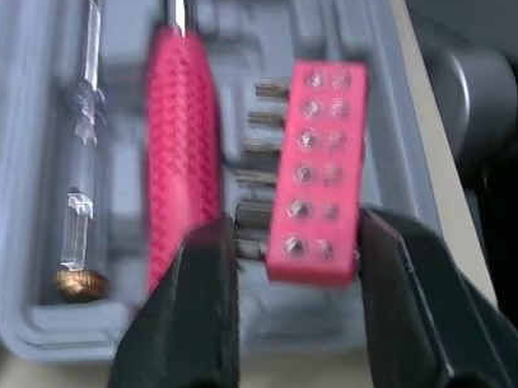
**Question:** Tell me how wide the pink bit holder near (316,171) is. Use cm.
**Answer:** The pink bit holder near (316,171) measures 1.6 cm across.

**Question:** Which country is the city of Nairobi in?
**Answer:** Kenya

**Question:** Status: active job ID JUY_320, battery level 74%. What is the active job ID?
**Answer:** The active job ID is JUY_320.

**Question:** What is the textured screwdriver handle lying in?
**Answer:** A grey plastic tray

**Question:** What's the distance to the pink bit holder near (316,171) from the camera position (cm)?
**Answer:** The pink bit holder near (316,171) lies at roughly 9.7 cm from the camera.

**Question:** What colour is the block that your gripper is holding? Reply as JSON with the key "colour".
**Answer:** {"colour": "pink"}

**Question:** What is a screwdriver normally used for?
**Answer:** It is normally used for tightening and loosening screws.

